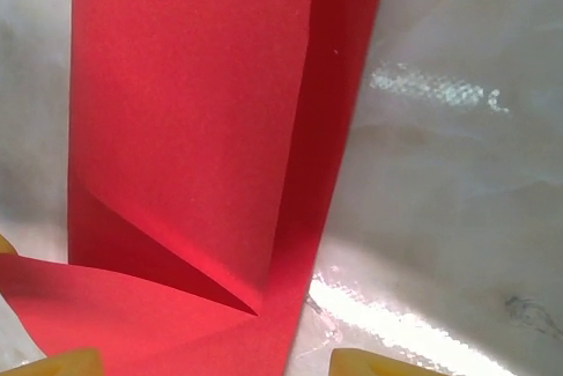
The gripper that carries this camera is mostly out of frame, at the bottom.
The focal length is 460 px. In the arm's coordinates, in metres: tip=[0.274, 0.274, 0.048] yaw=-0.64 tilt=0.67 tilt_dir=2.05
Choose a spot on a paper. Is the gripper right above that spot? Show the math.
Paper: at (191, 89)
Spot straight below the gripper: (296, 309)
Offset right in the image ≈ -0.030 m
Offset up in the image ≈ 0.059 m
Image right, in the arm's axes = (cos(yaw), sin(yaw)) = (cos(-0.64), sin(-0.64)) = (0.802, -0.597)
Image up, in the arm's axes = (-sin(yaw), cos(yaw)) = (0.597, 0.802)
Move = offset right × image right + offset up × image up = -0.030 × (0.802, -0.597) + 0.059 × (0.597, 0.802) = (0.011, 0.065) m
New position = tip + move = (0.274, 0.274) + (0.011, 0.065) = (0.285, 0.339) m
Length of the move = √(0.011² + 0.065²) = 0.066 m
Lined up (within 0.02 m)? 0.066 ≥ 0.02, so no
